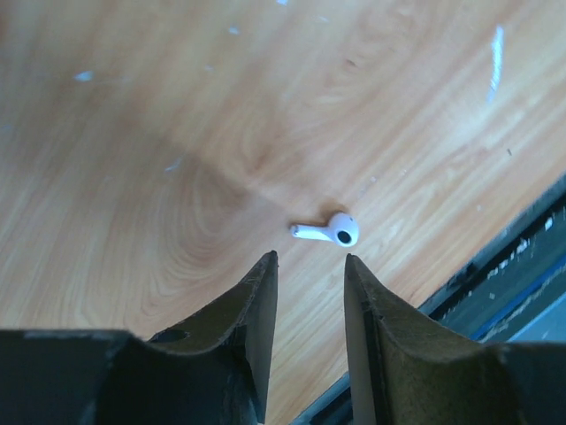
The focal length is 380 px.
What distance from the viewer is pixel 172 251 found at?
0.555 ft

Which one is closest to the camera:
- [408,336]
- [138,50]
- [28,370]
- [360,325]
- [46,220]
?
[28,370]

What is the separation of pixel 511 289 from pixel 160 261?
10.61 inches

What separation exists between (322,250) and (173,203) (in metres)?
0.080

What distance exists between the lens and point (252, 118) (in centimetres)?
14.4

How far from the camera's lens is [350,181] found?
0.177 metres

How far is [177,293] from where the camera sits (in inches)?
7.28

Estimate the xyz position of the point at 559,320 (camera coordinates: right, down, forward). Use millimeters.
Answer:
(280, 109, 362)

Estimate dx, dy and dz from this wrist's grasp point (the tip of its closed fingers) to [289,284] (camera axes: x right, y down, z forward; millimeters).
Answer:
(-7, 20, 57)

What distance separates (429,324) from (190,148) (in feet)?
0.336

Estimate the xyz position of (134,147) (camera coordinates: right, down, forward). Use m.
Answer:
(-0.051, -0.023, 0.137)

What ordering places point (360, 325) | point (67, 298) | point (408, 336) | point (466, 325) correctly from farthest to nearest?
point (466, 325) → point (67, 298) → point (360, 325) → point (408, 336)

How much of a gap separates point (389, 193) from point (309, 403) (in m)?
0.196

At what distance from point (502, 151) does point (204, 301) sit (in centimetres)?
17.5

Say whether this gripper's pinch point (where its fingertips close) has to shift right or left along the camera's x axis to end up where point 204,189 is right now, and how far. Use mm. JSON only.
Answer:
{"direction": "left", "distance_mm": 42}

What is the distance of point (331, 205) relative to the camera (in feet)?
0.595

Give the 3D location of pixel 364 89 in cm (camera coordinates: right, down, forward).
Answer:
(3.3, -4.9, 15.0)

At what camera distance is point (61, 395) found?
3.3cm

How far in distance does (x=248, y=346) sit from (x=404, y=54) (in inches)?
4.94

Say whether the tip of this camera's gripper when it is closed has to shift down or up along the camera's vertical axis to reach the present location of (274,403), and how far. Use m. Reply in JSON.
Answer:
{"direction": "down", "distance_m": 0.121}

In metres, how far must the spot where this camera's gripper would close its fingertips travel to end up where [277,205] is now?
0.034

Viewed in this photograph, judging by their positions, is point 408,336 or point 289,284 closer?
point 408,336

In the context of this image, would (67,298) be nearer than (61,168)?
No

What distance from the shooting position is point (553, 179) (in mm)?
225

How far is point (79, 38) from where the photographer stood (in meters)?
0.114

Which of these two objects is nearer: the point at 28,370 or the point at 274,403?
the point at 28,370

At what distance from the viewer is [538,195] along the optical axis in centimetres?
22.9
